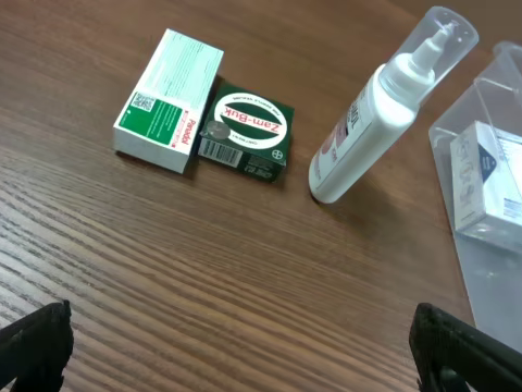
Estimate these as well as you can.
1. In the picture, is the green Zam-Buk box @ [246, 131] further left or further right than the white spray bottle?
left
2. With the green Zam-Buk box @ [246, 131] as the goal, is the required motion of the white-and-green box @ [159, 120] to the left or to the right in the image?
right
3. To increase the distance from the white spray bottle, which vertical direction in the image should the gripper take?
down
